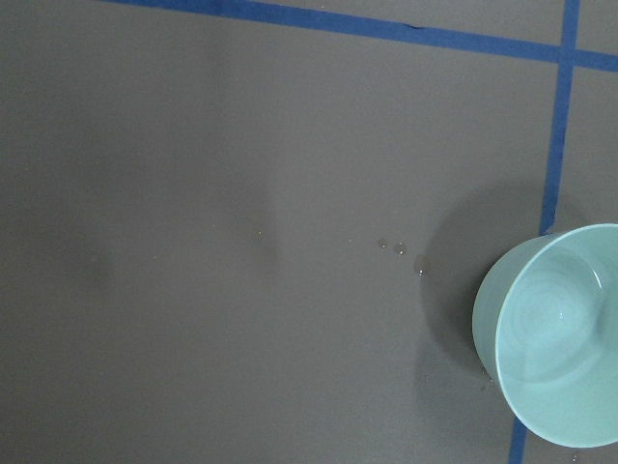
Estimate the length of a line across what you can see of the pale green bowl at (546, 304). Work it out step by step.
Actual size ≈ 10.6 cm
Opposite edges: (545, 237), (545, 438)
Size in the image = 438 - 237 = 201 px
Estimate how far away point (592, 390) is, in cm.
27.1
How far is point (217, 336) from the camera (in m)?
0.25
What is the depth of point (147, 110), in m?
0.23
